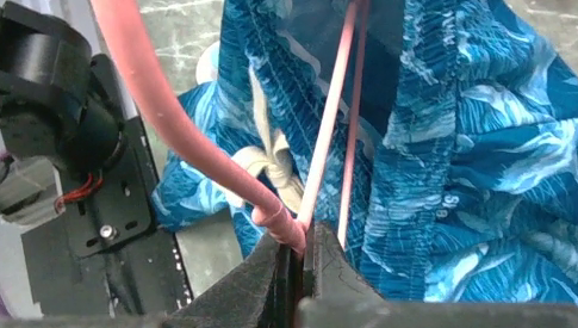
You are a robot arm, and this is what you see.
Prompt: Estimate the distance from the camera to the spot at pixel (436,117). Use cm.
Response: 19.0 centimeters

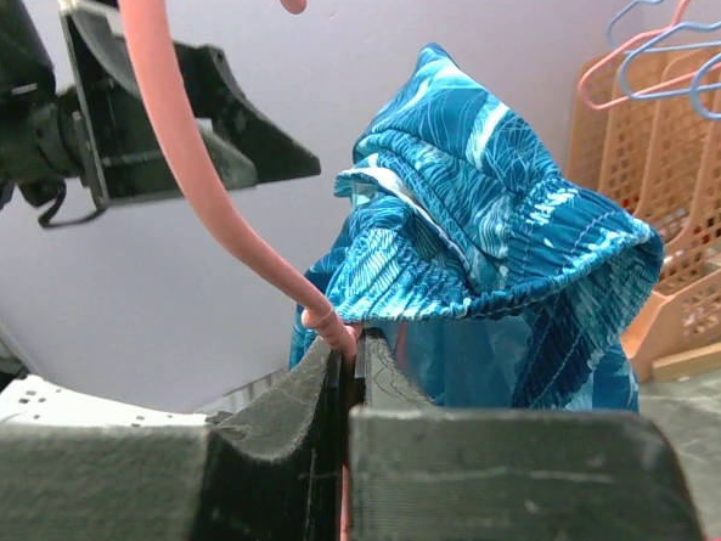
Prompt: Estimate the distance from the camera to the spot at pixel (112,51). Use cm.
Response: 27.0 centimeters

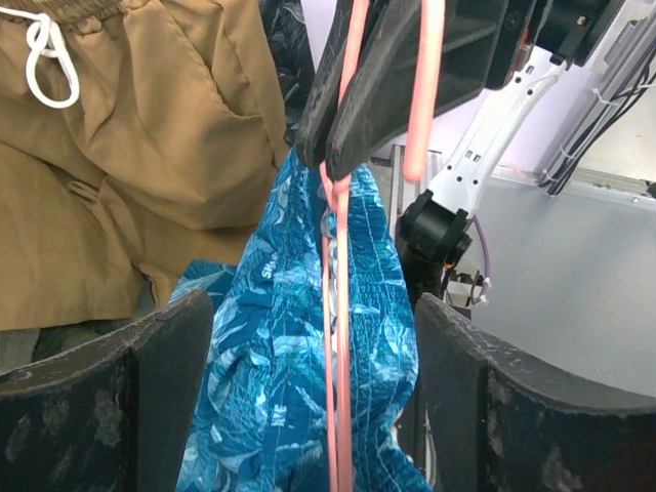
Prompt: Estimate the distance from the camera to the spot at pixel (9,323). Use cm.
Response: 41.9 centimeters

